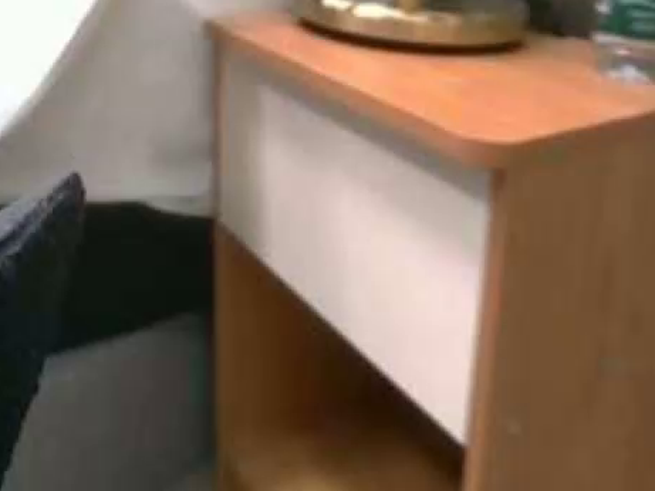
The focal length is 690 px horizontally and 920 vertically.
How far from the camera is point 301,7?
2.145ft

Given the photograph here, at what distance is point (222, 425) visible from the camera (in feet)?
2.599

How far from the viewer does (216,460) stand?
81.1 centimetres

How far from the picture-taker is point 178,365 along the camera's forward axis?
2.587 ft

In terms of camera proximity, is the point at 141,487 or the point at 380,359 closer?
the point at 380,359

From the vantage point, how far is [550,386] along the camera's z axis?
1.564 ft

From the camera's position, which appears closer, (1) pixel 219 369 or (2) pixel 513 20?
(2) pixel 513 20

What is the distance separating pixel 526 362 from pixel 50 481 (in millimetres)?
493

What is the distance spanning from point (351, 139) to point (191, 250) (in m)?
0.272

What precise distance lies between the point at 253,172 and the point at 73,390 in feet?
0.816

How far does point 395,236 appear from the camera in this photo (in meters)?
0.501

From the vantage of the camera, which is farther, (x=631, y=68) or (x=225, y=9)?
(x=225, y=9)

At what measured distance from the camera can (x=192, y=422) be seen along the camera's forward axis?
2.721 feet

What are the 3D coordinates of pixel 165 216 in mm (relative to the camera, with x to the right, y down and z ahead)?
(-165, -23, 701)

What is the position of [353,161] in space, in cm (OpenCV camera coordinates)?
(1.9, -4.9, 52.8)

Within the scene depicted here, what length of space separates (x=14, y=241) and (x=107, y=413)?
26.57 inches

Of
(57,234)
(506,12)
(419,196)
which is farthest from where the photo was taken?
(506,12)

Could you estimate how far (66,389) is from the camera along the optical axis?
0.691 m

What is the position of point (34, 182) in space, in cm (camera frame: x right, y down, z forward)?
(-25.6, -4.2, 60.0)

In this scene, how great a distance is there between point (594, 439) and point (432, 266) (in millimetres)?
177

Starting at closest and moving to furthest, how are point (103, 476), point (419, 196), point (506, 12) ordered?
point (419, 196) < point (506, 12) < point (103, 476)

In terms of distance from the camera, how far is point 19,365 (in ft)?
0.324

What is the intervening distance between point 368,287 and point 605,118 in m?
0.194
